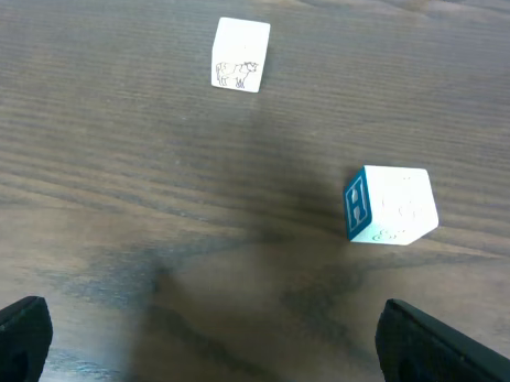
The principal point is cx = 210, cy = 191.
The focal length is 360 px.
Q1. camera frame is x right, y up, z backward. where is the cow drawing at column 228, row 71, in centimetres?
A1. (1.0, 7.1, -21.1)

